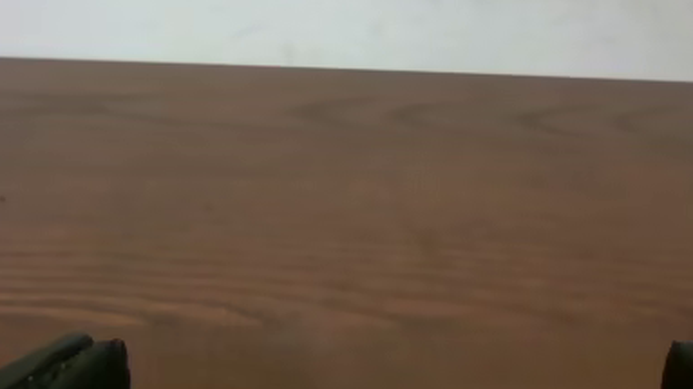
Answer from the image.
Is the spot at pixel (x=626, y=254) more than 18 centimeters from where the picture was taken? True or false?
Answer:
true
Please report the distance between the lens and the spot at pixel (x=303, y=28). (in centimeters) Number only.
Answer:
59.0
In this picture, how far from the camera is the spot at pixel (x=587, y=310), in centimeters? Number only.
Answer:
33.2
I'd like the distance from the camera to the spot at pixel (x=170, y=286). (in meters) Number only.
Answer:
0.347
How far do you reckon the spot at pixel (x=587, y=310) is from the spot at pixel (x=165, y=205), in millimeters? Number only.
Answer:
279
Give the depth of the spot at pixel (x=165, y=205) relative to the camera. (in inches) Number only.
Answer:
16.2
